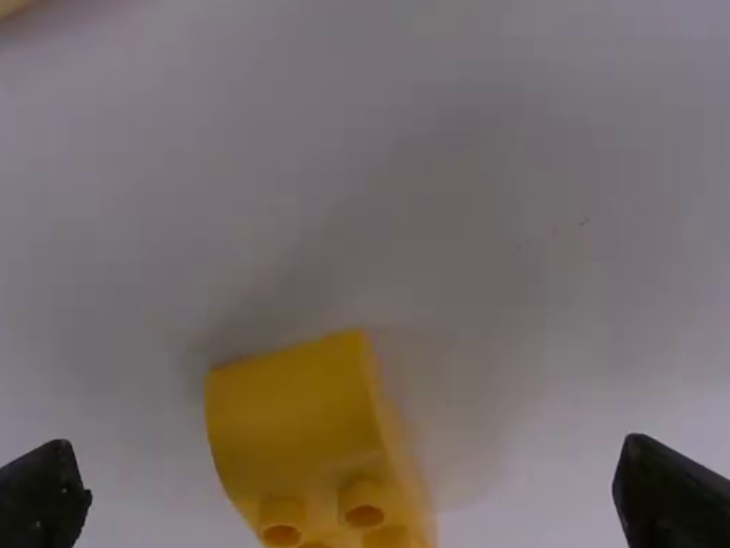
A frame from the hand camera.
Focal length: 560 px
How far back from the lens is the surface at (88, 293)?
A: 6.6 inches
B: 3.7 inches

B

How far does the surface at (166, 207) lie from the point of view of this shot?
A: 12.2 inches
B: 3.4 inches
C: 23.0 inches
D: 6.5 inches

B

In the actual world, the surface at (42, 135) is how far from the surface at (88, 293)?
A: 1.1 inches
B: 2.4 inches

A

